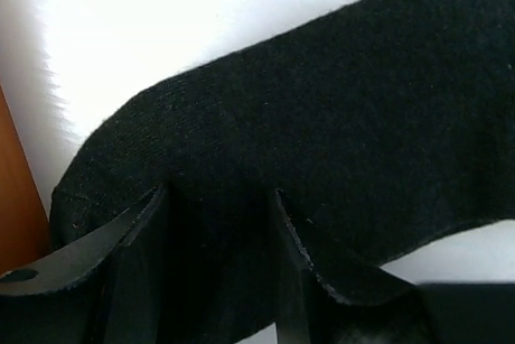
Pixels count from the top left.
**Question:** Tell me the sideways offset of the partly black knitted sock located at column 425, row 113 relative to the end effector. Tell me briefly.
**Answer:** About 6.6 centimeters right, I think.

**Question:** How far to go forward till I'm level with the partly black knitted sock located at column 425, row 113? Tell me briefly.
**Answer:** 1.6 centimeters or so.

